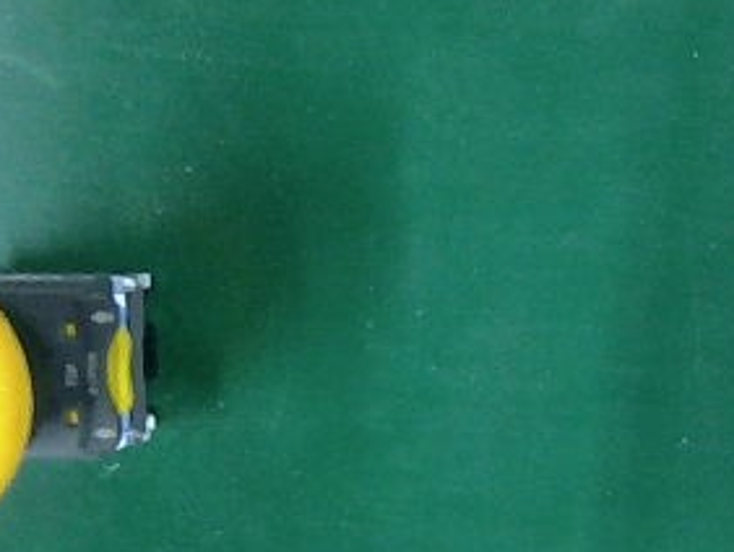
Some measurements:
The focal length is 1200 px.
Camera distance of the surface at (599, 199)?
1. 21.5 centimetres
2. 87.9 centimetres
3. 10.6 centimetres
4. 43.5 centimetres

1. 21.5 centimetres

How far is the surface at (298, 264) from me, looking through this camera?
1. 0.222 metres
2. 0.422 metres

1. 0.222 metres

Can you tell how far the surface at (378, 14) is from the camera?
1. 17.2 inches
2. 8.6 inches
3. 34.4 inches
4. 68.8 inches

2. 8.6 inches

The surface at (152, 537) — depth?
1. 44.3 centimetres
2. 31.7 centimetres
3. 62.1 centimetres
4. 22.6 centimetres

4. 22.6 centimetres

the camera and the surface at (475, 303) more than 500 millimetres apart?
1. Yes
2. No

2. No

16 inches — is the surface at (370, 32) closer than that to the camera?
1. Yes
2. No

1. Yes

